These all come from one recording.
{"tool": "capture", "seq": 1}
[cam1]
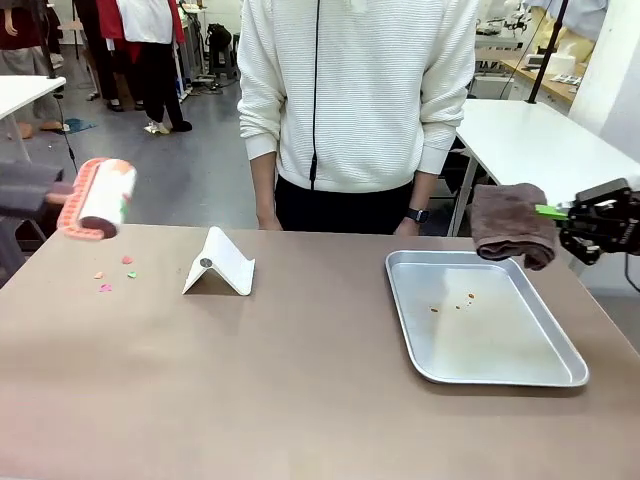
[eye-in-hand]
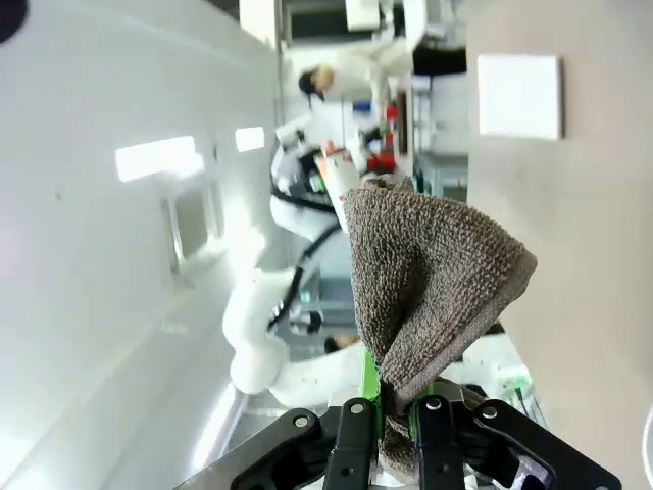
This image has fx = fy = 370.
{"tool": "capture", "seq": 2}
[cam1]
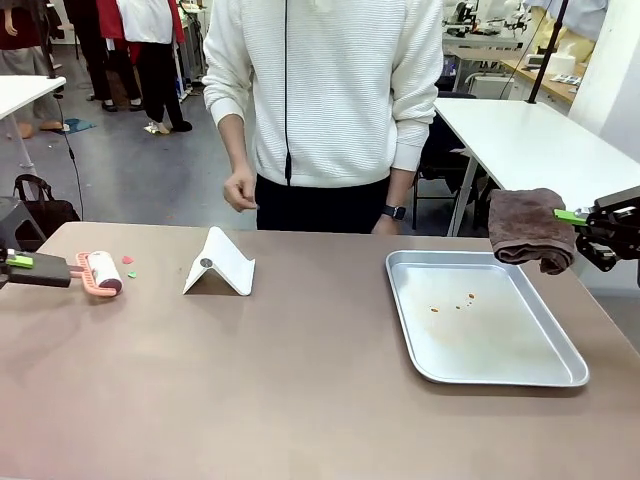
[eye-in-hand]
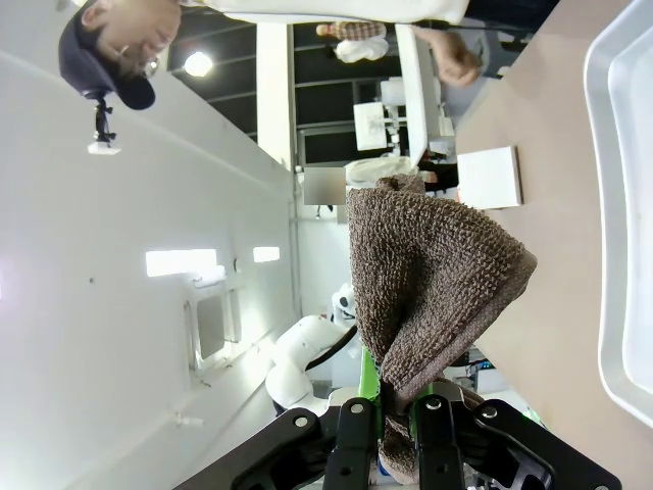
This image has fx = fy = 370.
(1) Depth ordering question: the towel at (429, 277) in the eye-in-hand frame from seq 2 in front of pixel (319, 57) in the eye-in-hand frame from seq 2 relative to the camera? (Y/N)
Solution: Y
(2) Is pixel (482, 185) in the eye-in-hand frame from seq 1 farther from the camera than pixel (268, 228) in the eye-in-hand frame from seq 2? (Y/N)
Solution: N
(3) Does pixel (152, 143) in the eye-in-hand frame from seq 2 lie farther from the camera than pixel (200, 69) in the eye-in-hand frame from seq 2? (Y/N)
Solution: N
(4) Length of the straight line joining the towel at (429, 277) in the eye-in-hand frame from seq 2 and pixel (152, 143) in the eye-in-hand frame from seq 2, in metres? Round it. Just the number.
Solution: 2.7
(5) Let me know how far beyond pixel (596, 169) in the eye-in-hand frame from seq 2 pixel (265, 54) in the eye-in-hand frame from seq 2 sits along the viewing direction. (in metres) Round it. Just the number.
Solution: 4.5
